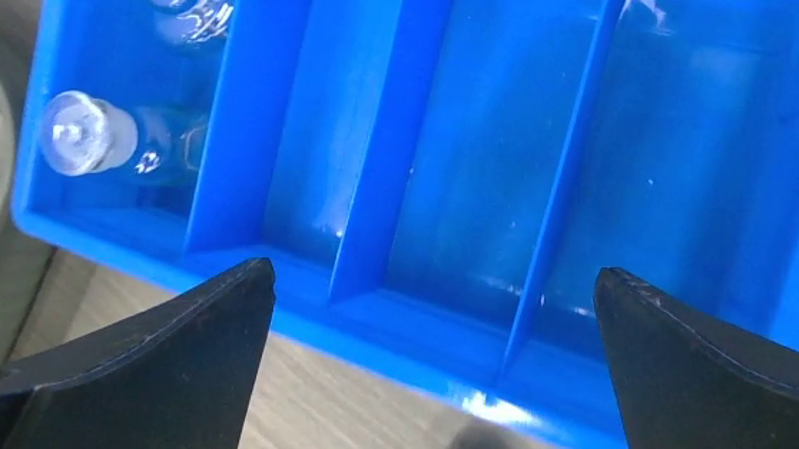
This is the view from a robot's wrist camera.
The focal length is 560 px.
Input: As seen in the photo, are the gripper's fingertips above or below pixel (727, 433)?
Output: above
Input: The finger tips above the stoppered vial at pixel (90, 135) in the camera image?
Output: no
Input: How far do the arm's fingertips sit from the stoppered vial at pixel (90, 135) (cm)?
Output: 18.8 cm
